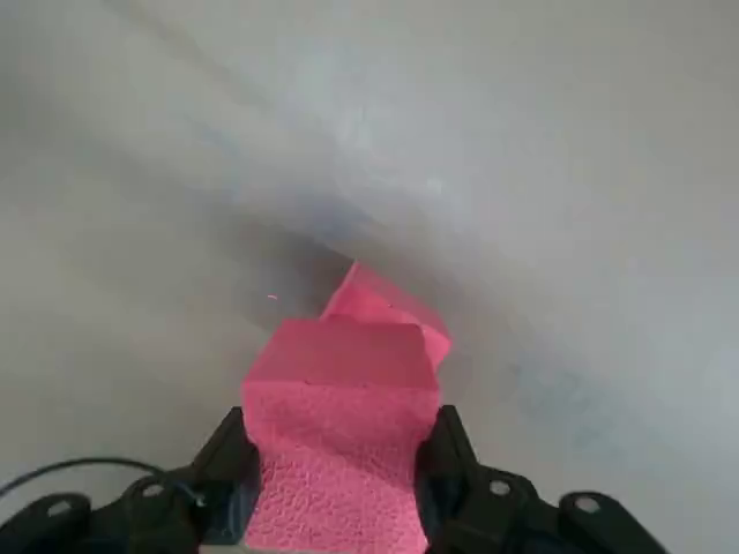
Along the camera's viewing axis, the red block at 334,456 is 0.125 meters out.
Point 700,255 is at a depth of 0.277 meters.
Point 658,197 and the red block at 334,456 are 0.255 meters apart.
As the crow flies, point 506,297 to point 68,174 is 0.277 meters.
Along the camera's viewing axis, point 301,219 is 0.271 meters out.
distance from point 484,54 to point 299,289 is roughly 0.175 meters
Measured from the camera, point 506,297 is 0.282 meters away.
